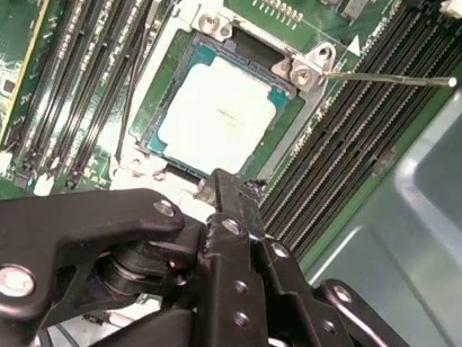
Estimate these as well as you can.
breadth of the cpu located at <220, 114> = 0.044 metres.
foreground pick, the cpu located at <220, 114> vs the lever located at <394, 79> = The lever.
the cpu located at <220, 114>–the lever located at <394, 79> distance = 0.074 metres.
